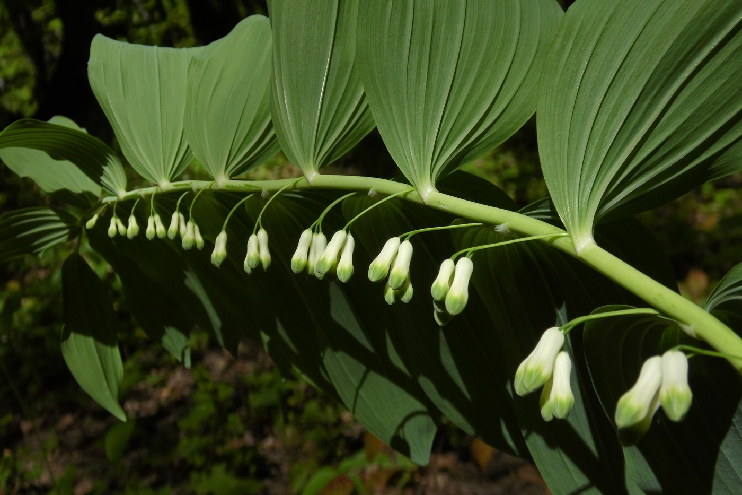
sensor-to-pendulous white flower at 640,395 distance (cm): 12.7
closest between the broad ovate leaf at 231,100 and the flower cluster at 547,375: flower cluster
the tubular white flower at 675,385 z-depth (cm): 12.6
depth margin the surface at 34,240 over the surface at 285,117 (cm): 10.4
